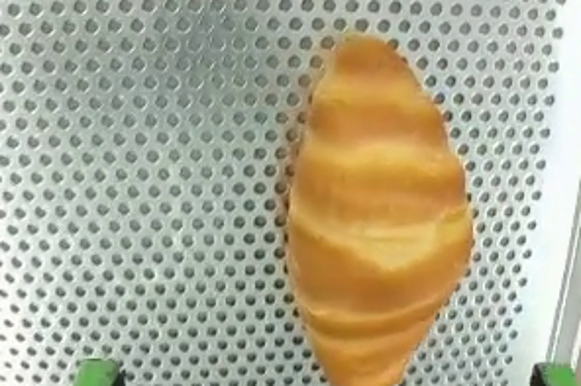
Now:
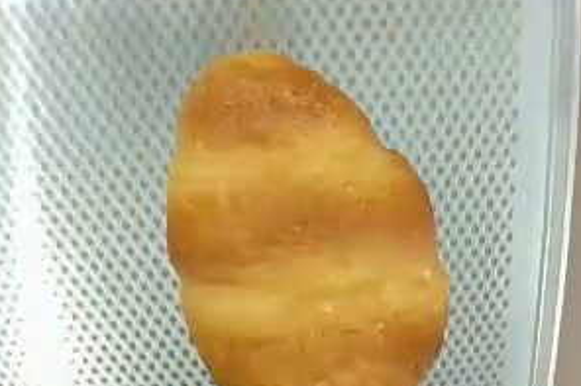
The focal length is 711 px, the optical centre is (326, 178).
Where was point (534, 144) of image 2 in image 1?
[569, 141]
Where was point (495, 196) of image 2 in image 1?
[516, 204]
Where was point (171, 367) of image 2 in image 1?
out of view
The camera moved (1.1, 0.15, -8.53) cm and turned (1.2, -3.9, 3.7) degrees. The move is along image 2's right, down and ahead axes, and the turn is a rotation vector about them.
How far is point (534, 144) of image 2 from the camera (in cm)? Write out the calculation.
In image 1: (569, 141)
Lens distortion: too large to triangulate
Estimated depth ≈ 36.8 cm
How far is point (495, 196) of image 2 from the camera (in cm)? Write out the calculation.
In image 1: (516, 204)
Lens distortion: small
Corrected for the turn = (516, 204) rotated by (-1.2, 3.9, -3.7) degrees = (571, 205)
Shift in x = 571 − 495 = 76 px
Pixels from centre = 571 − 326 = 245 px
Depth = (focal length × move right − pixels from centre × move ahead) / shift = (711 × 1.1 − 245 × (-8.53)) / 76 = (782.1 − (-2089.85)) / 76 = 2871.95 / 76 = 37.8 cm
